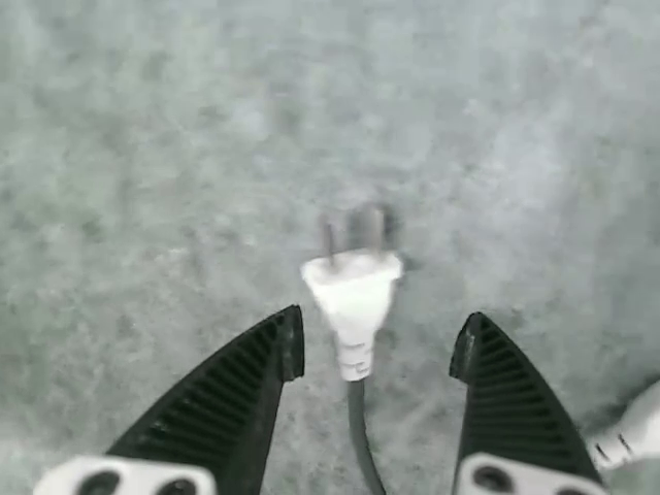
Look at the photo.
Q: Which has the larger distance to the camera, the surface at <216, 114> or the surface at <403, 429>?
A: surface at <403, 429>
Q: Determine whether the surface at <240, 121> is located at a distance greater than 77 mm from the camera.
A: yep
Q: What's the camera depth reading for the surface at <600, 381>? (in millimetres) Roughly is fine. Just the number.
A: 152
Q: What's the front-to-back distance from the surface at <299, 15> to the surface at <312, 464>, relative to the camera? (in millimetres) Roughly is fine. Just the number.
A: 72
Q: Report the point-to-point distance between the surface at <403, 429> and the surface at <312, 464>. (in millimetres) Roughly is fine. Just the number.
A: 39
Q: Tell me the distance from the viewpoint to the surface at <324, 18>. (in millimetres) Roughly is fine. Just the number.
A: 106
